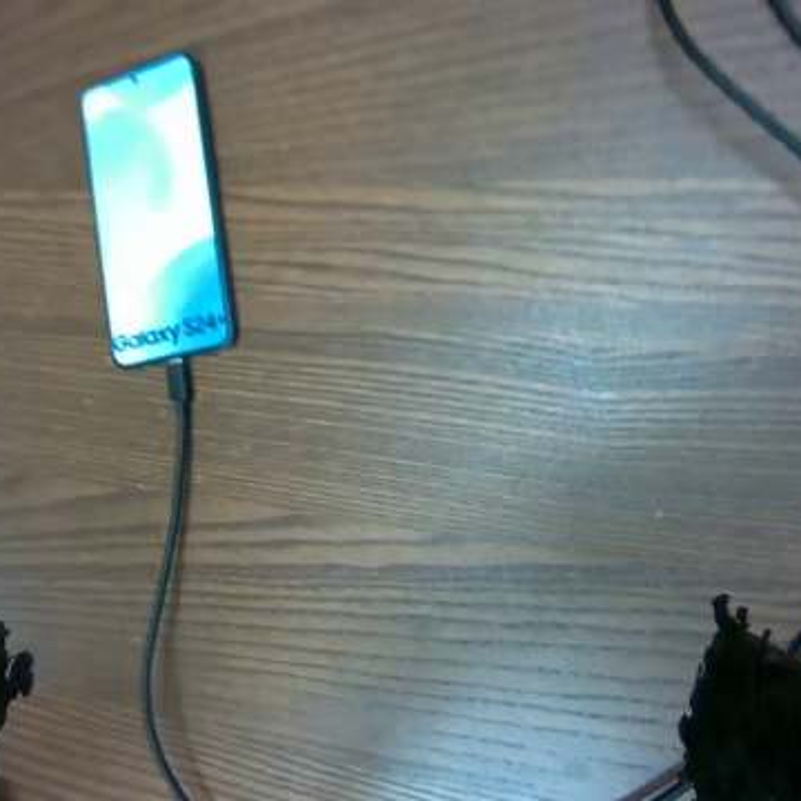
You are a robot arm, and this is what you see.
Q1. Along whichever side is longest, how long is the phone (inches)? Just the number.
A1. 6.3

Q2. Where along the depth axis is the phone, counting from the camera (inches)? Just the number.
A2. 15.2

